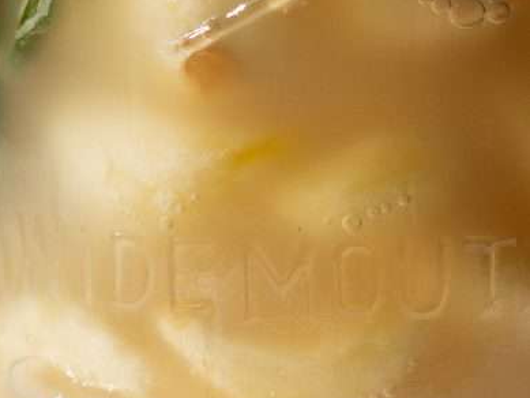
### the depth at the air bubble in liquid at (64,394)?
30.7 cm.

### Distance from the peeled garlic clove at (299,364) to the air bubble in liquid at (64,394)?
2.3 cm.

